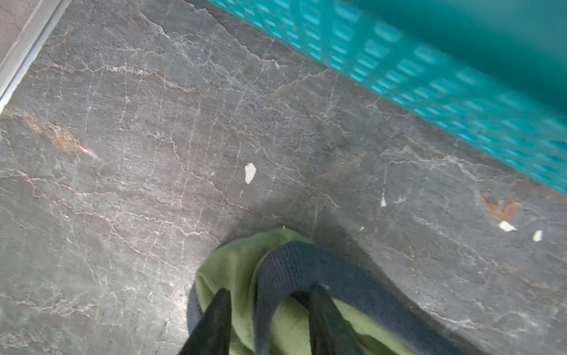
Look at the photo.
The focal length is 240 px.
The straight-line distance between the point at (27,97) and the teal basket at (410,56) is 208 mm.
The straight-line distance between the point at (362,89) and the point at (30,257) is 215 mm.
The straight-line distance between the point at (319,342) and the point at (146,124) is 133 mm.
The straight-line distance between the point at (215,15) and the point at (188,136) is 66 mm.
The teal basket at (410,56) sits 66 mm from the camera.
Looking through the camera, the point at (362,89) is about 129 mm away.
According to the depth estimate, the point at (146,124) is 135 mm from the camera.
